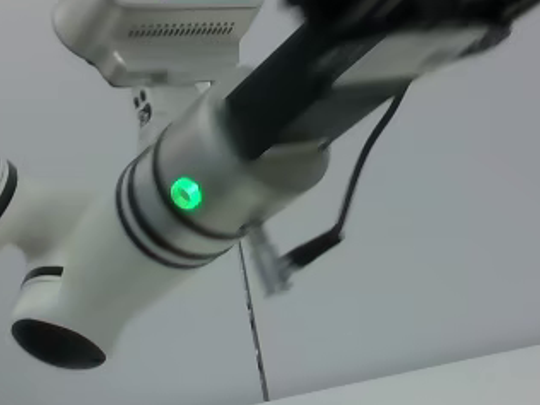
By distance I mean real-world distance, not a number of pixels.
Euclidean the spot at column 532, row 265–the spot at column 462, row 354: 3.6 in
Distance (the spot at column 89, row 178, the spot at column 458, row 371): 12.9 in
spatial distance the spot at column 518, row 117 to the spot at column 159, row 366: 13.9 in
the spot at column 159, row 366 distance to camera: 33.1 in
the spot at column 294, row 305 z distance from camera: 32.5 in
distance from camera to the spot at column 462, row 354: 33.4 in
